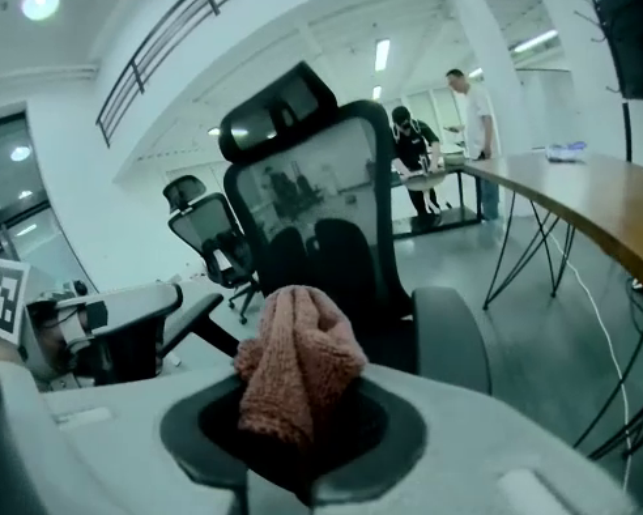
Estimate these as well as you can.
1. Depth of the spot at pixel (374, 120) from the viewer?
~39 cm
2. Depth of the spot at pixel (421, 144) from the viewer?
~164 cm
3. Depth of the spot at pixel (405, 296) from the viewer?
~49 cm
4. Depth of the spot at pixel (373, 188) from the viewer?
~45 cm
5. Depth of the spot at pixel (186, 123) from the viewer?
~252 cm
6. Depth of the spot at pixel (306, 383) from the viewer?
~7 cm
